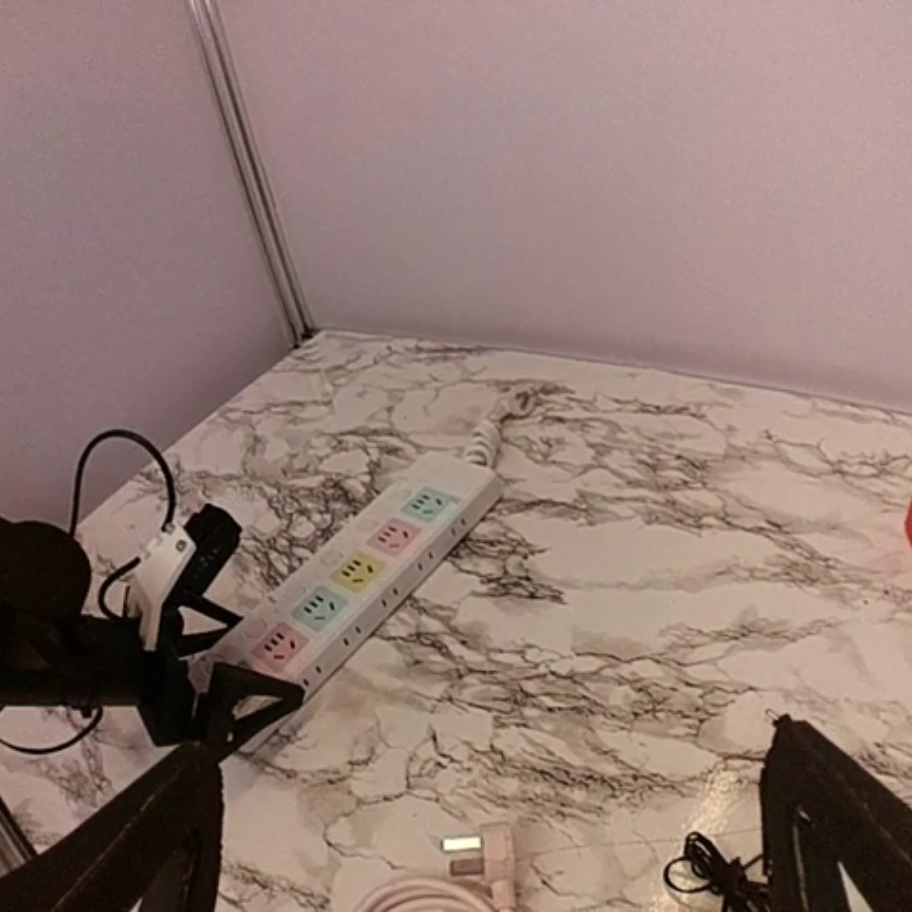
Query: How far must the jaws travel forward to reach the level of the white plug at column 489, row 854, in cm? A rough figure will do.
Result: 11 cm.
